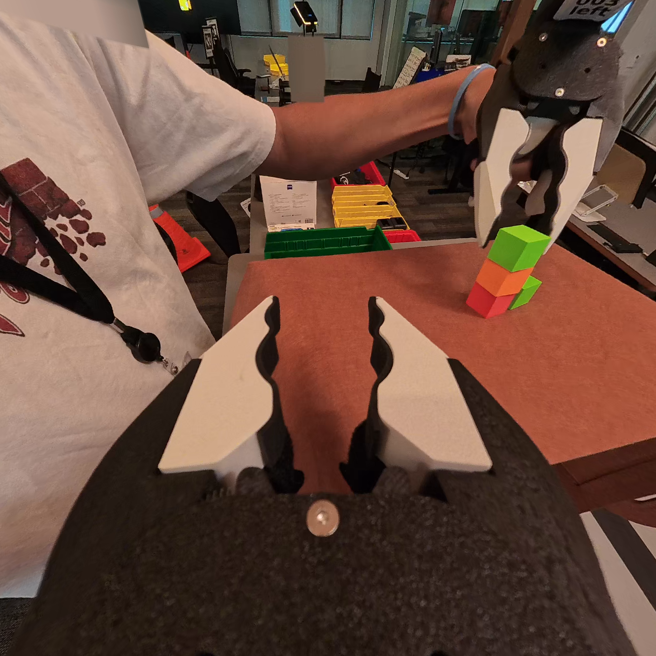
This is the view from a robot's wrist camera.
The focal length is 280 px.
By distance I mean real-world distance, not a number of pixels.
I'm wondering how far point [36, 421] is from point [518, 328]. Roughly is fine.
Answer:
Approx. 14 in
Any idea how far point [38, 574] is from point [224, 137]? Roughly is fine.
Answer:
Approx. 18 in
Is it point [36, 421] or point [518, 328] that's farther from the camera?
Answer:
Point [518, 328]
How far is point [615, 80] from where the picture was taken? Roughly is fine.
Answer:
Approx. 8 in
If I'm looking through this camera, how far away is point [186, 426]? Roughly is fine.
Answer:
Approx. 3 in
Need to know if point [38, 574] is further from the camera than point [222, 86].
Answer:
No
